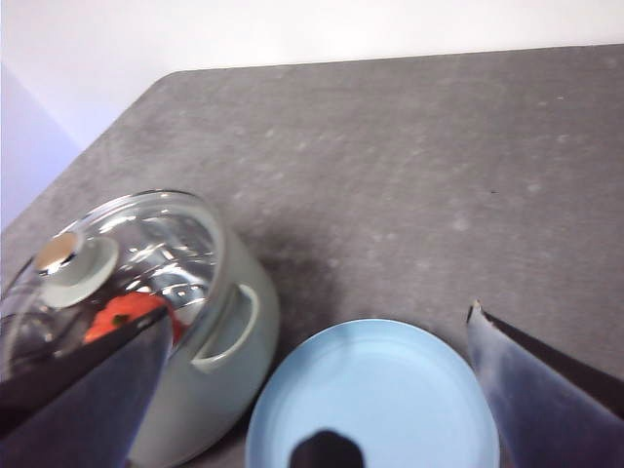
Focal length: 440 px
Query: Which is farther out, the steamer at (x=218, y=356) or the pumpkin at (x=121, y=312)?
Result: the pumpkin
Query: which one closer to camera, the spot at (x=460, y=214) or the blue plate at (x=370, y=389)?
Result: the blue plate at (x=370, y=389)
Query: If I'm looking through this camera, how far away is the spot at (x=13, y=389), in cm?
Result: 8.0 centimeters
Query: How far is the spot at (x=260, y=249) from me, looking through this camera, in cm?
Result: 55.3 centimeters
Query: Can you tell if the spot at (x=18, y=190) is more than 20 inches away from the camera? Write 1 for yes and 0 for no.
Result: 1
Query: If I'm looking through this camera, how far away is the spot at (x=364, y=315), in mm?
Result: 446 millimeters
